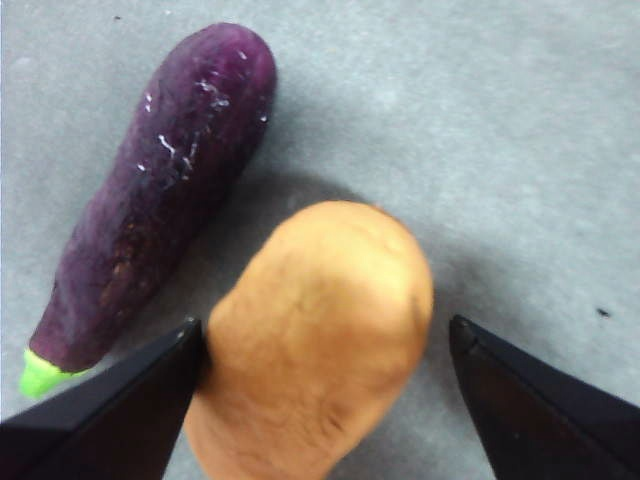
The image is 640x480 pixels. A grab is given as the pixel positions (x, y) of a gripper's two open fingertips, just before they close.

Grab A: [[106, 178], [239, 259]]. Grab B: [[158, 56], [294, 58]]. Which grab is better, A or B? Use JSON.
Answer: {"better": "A", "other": "off_balance"}

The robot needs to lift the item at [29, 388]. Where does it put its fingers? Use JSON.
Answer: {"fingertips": [[88, 197], [244, 267]]}

